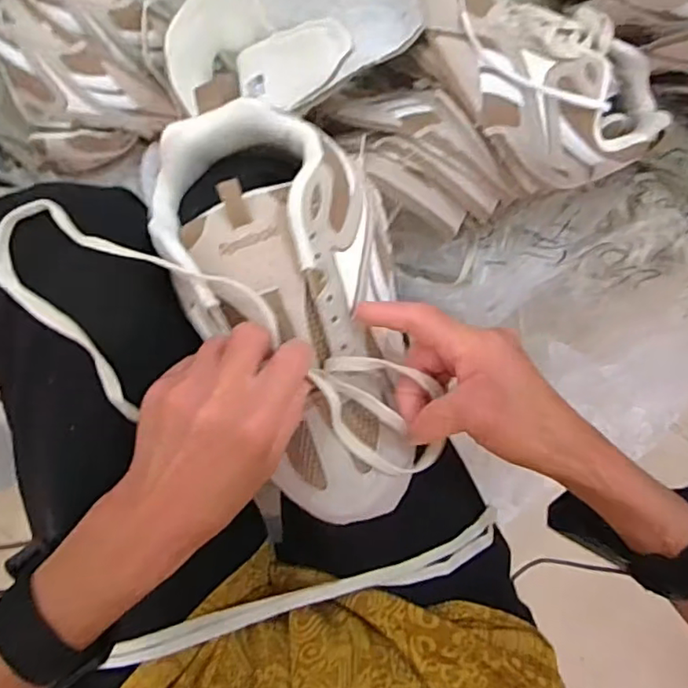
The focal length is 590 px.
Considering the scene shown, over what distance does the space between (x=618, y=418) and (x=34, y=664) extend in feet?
1.843

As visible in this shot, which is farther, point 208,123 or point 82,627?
point 208,123

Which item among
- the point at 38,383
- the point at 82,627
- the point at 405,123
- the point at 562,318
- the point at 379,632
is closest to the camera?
the point at 82,627

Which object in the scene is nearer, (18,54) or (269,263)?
(269,263)

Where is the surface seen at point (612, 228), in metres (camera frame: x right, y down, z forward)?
(0.295, -0.126, 0.650)

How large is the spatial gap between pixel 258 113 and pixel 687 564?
34.1cm

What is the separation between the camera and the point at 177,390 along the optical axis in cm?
28.0

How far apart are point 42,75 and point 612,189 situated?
587 millimetres

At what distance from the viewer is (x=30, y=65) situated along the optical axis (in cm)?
57.8

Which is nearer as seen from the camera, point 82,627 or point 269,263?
point 82,627

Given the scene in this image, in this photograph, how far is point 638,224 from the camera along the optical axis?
0.642 m

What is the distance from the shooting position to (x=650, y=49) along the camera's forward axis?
55.6 cm

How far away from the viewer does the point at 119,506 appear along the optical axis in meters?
0.282

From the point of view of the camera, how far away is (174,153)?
0.341 meters

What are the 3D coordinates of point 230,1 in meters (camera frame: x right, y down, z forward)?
(-0.109, -0.329, 0.585)

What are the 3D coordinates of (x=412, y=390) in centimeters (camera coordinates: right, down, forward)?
(3.9, 2.6, 32.9)

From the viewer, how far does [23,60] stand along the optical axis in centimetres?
57.6

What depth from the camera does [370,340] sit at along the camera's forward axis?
1.167ft

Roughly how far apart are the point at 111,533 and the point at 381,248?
0.224 m

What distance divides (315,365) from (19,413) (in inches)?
6.65

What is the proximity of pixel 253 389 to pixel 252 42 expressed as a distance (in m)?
0.481

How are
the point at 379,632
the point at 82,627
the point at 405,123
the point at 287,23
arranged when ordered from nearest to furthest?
the point at 82,627 < the point at 379,632 < the point at 405,123 < the point at 287,23

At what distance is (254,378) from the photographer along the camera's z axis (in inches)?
11.22
